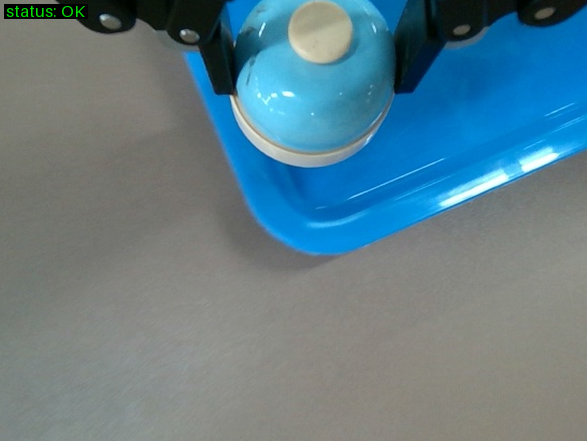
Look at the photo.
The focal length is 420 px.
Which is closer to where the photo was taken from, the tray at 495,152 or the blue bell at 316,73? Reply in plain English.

The blue bell is closest.

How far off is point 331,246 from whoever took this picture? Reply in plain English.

17.2 centimetres from the camera.

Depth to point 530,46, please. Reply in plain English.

About 22.2 centimetres from the camera.

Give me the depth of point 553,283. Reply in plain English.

I'd estimate 20.7 centimetres.

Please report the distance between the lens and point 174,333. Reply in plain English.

19.6 centimetres from the camera.

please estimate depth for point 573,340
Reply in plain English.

I'd estimate 20.4 centimetres.

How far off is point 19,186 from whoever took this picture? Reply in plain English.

About 20.4 centimetres from the camera.

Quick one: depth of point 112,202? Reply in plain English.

I'd say 20.4 centimetres.

